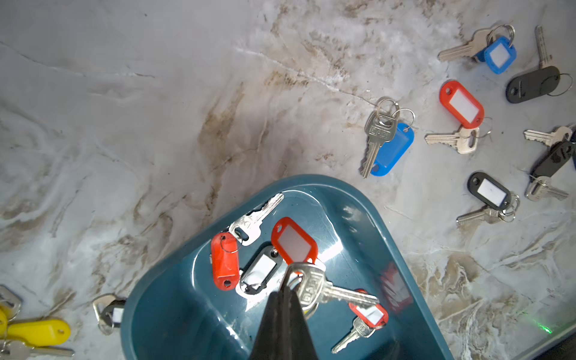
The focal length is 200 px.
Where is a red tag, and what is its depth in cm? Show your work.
Pixel: (457, 99)
Edge pixels: (443, 86), (481, 124)
Size in the image = √((481 − 443)² + (124 − 86)²) = 54 px
Physical size ≈ 4.9 cm
Depth = focal length × physical size ÷ size in the image = 200 × 4.9 ÷ 54 = 18.1 cm
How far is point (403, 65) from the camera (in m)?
0.165
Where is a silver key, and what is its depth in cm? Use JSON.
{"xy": [249, 223], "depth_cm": 16.1}
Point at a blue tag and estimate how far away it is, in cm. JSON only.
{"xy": [393, 149], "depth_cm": 17.1}
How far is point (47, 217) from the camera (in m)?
0.151
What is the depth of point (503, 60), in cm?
16.2
